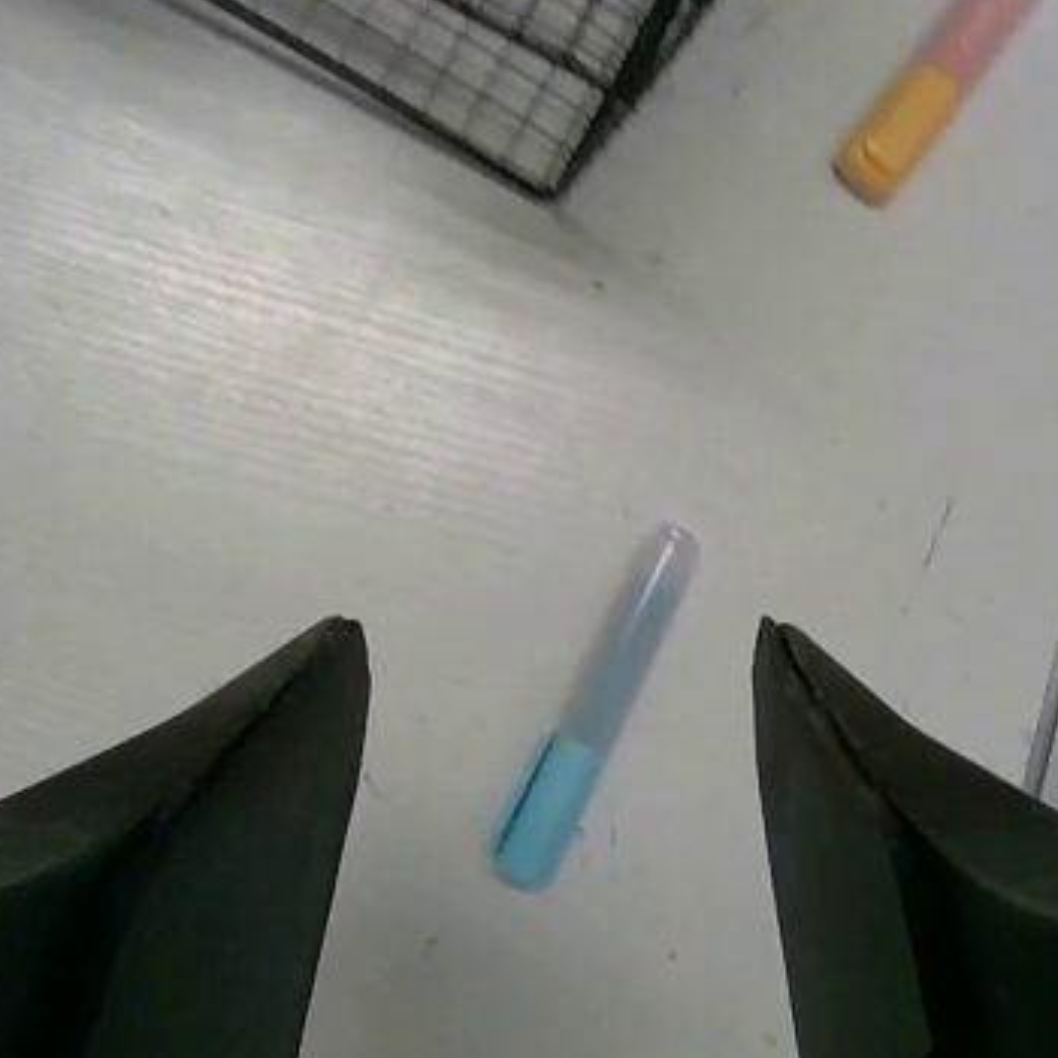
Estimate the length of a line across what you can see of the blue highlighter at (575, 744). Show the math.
Actual span ≈ 12.3 cm
Opposite edges: (511, 885), (676, 528)
Apparent span = √((676 - 511)² + (885 - 528)²) = 393 px
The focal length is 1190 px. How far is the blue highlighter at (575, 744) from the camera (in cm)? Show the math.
Distance from the camera = focal length × actual span / apparent span = 1190 × 12.3 / 393 = 37.2 cm
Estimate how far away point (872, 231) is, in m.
0.41
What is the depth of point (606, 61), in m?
0.39
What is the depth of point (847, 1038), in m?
0.09
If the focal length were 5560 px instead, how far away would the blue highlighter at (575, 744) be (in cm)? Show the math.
Distance from the camera = focal length × actual span / apparent span = 5560 × 12.3 / 393 = 174.0 cm
